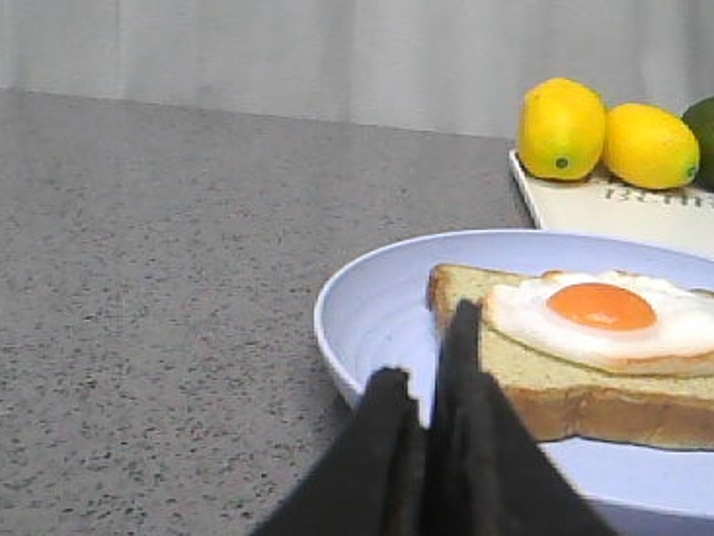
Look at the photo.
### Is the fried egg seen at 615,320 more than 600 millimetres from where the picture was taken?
No

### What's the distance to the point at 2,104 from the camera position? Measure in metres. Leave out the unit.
0.736

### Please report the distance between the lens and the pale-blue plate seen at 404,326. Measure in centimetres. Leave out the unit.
39.2

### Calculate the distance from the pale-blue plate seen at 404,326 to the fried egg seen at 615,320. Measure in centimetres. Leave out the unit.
8.8

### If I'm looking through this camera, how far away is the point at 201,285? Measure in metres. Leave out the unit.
0.442

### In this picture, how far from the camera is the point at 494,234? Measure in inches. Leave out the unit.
17.5

